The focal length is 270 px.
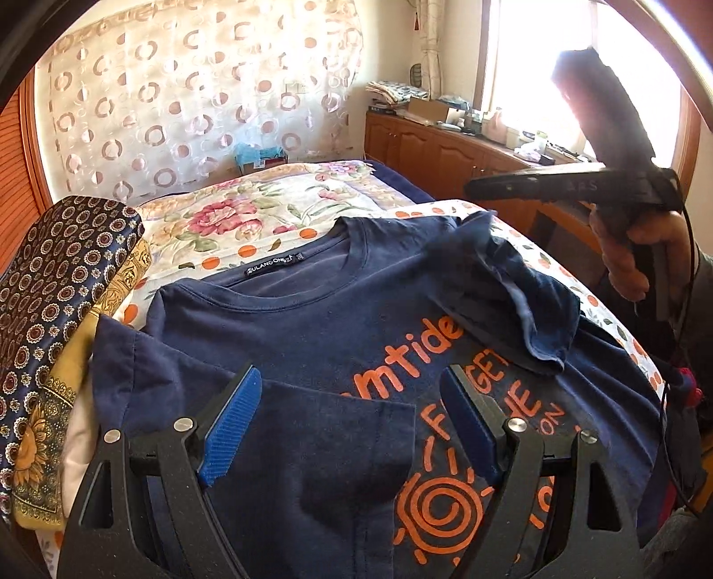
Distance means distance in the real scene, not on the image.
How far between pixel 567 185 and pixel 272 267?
25.2 centimetres

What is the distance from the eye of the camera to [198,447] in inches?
2.45

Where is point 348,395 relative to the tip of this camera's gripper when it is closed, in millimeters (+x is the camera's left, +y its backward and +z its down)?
(1, -42, 27)

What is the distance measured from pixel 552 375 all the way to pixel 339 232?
26.3cm

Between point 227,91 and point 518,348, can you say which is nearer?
point 518,348

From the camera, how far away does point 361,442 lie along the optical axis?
14.3cm

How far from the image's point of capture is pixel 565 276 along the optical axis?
0.955 ft

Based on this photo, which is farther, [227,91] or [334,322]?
[227,91]

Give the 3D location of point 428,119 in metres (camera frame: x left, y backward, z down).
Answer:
(-0.488, -1.412, -1.135)

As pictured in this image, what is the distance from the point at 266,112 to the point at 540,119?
5.831 feet

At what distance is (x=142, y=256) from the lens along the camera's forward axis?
0.721 ft

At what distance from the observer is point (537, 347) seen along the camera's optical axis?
0.666ft

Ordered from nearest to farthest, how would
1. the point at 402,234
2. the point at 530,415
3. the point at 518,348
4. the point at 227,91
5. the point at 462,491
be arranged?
the point at 462,491 < the point at 530,415 < the point at 518,348 < the point at 402,234 < the point at 227,91

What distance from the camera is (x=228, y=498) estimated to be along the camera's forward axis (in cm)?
11.3

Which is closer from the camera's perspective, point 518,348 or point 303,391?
point 303,391

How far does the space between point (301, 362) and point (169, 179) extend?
1.906m

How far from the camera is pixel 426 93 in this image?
1.495m

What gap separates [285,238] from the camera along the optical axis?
0.973ft

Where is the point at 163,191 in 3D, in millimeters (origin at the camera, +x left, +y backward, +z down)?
(1268, -1454, -736)

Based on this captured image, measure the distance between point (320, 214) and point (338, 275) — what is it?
2.232 feet

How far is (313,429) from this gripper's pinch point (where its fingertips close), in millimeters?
49

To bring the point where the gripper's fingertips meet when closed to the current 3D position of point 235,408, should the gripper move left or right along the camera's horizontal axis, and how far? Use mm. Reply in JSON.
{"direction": "left", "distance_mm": 40}

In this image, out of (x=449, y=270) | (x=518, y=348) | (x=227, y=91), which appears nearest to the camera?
(x=518, y=348)

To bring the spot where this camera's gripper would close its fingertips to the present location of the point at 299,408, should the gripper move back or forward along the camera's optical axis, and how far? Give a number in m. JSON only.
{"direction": "forward", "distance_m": 0.027}

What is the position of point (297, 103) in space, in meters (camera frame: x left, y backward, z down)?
(0.355, -1.509, -1.335)

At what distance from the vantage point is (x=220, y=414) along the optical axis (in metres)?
0.076

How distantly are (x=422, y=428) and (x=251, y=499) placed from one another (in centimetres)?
11.2
